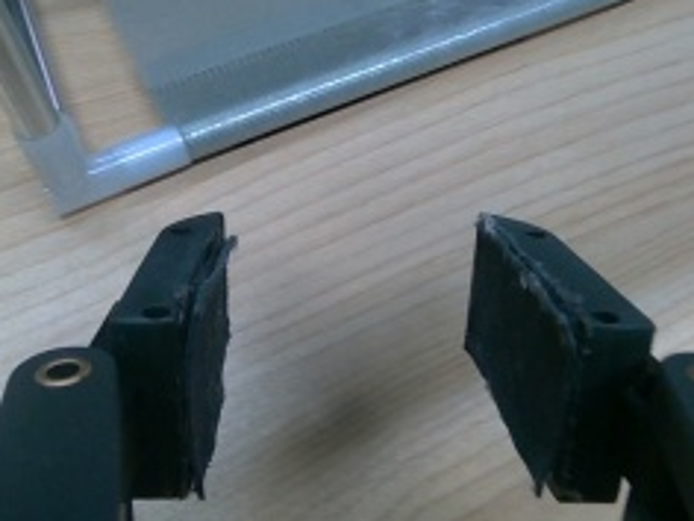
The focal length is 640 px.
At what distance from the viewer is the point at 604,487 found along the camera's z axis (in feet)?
0.261

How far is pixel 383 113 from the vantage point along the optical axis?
17.4 cm

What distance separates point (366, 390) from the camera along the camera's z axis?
134 mm

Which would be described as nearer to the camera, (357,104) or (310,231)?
(310,231)

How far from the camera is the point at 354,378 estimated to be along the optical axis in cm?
13.5

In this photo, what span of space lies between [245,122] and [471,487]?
10.0 cm

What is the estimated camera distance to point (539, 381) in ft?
0.271

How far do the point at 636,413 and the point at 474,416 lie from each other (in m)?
0.060

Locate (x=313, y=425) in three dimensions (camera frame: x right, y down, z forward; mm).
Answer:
(-7, 33, 130)

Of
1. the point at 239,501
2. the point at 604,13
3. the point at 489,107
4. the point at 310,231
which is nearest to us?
the point at 239,501

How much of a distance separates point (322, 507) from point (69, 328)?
0.221ft

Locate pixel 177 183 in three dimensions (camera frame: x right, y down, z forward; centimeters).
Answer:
(-4.3, -2.0, 16.0)

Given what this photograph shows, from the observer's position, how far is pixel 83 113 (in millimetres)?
172

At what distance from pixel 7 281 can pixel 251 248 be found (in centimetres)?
5.8

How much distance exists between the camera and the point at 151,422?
0.075 m

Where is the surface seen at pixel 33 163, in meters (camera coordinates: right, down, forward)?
(-0.071, -0.022, 0.138)

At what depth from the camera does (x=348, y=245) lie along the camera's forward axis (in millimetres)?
152

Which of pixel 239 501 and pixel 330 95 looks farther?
pixel 330 95

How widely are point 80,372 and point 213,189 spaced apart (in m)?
0.096

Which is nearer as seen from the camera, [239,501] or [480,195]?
[239,501]

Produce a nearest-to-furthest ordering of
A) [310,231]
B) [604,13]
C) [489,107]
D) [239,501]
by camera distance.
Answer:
1. [239,501]
2. [310,231]
3. [489,107]
4. [604,13]

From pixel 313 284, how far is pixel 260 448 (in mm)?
39

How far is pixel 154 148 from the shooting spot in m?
0.155
